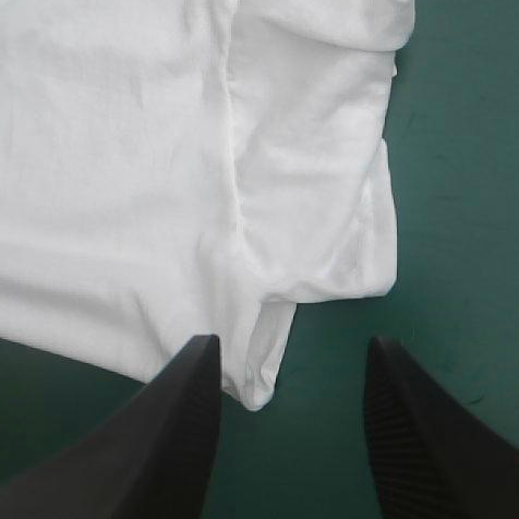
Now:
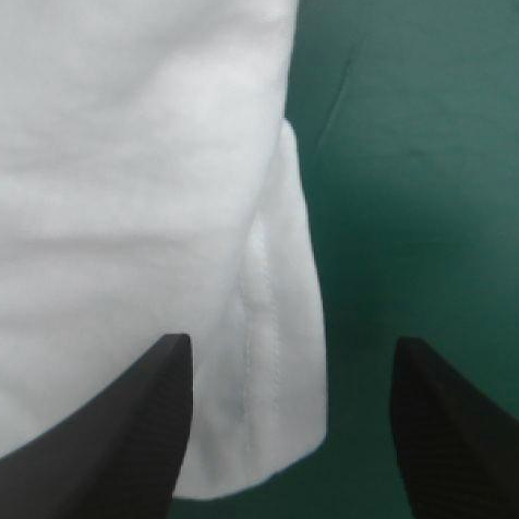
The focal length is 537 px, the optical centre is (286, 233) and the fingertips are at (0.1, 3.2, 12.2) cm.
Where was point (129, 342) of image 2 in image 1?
[308, 225]
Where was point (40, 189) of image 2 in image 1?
[286, 152]
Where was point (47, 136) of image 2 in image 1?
[294, 130]
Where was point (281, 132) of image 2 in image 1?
[380, 142]
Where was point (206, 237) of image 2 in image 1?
[346, 176]
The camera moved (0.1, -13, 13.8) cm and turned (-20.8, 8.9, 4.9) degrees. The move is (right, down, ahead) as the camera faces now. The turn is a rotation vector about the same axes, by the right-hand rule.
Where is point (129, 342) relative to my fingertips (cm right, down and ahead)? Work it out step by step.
Match in image 1: (308, 225)
Lens distortion: small
With the camera's turn undone = (308, 225) rotated by (20.8, -8.9, -4.9) degrees = (212, 21)
Parallax in y = 21 − 342 = -321 px
Pixels from centre = 21 − 233 = -212 px
Depth = (focal length × move down − pixels from centre × move ahead) ÷ parallax = (537 × (-13) − (-212) × 13.8) ÷ (-321) = (-6981 − (-2925.6)) ÷ (-321) = -4055.4 ÷ (-321) = 12.6 cm
Right of the camera = (x − centre x) × depth ÷ focal length = (129 − 286) × 12.6 ÷ 537 = -3.7 cm
Down from the camera = (y − centre y) × depth ÷ focal length = (342 − 233) × 12.6 ÷ 537 = 2.6 cm
Offset = (right, down, depth) − fingertips = (-3.7, 2.6, 12.6) − (0.1, 3.2, 12.2) = (-3.8, -0.6, 0.4) cm
Between the fingers? maybe
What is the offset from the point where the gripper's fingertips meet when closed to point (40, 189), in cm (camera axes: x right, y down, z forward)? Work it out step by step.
Match in image 1: (286, 152)
Lens distortion: small
With the camera's turn undone = (286, 152) rotated by (20.8, -8.9, -4.9) degrees = (178, -68)
Parallax in y = -68 − 189 = -257 px
Pixels from centre = -68 − 233 = -301 px
Depth = (focal length × move down − pixels from centre × move ahead) ÷ parallax = (537 × (-13) − (-301) × 13.8) ÷ (-257) = (-6981 − (-4153.8)) ÷ (-257) = -2827.2 ÷ (-257) = 11.0 cm
Right of the camera = (x − centre x) × depth ÷ focal length = (40 − 286) × 11.0 ÷ 537 = -5.0 cm
Down from the camera = (y − centre y) × depth ÷ focal length = (189 − 233) × 11.0 ÷ 537 = -0.9 cm
Offset = (right, down, depth) − fingertips = (-5.0, -0.9, 11.0) − (0.1, 3.2, 12.2) = (-5.1, -4.1, -1.2) cm
Between the fingers? no
